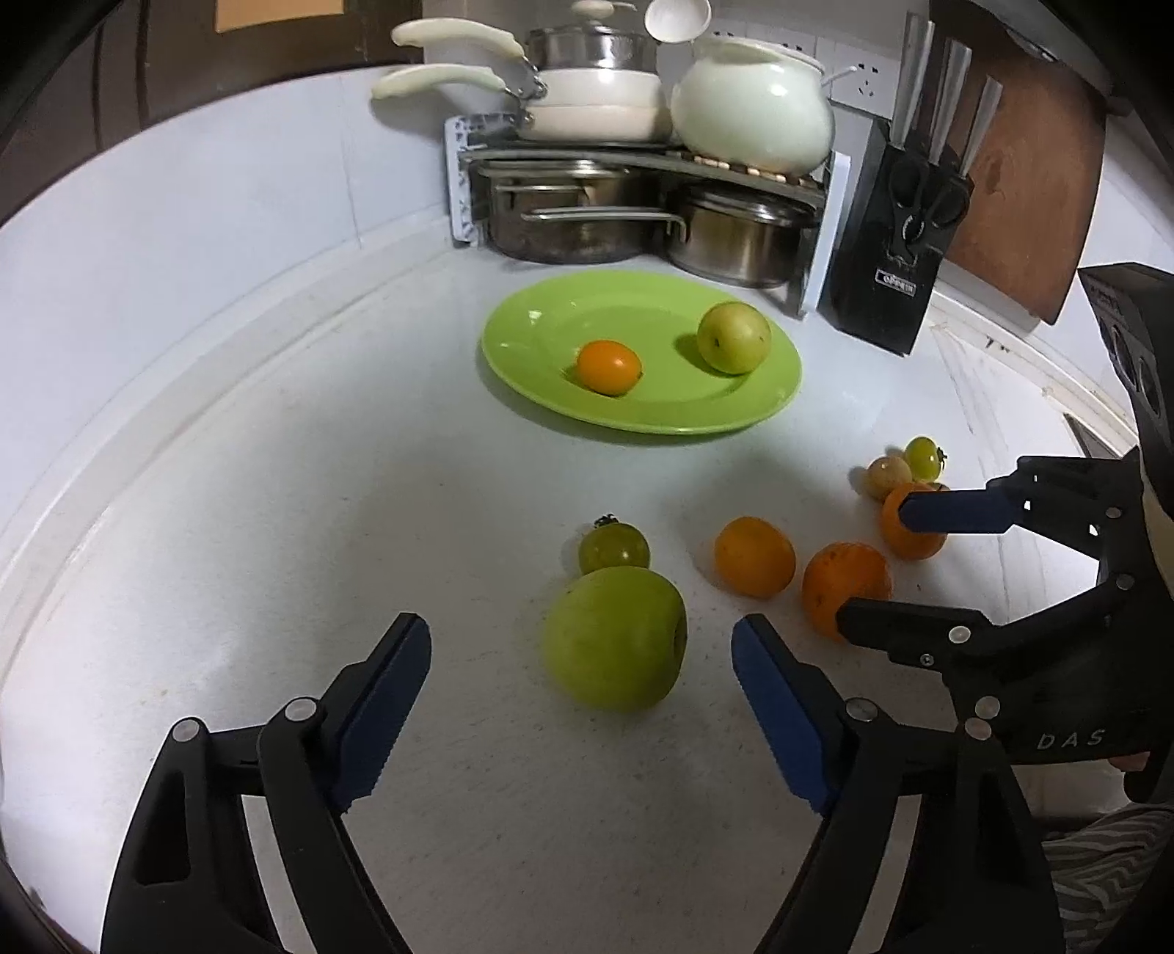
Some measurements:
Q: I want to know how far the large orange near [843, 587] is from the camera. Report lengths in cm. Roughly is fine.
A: 15 cm
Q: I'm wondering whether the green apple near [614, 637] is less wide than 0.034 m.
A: no
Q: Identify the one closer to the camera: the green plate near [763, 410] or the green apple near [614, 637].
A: the green apple
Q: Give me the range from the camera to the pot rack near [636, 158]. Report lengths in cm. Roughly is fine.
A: 32 cm
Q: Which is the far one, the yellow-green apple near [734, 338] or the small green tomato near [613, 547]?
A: the yellow-green apple
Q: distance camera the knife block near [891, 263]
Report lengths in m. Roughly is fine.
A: 0.30 m
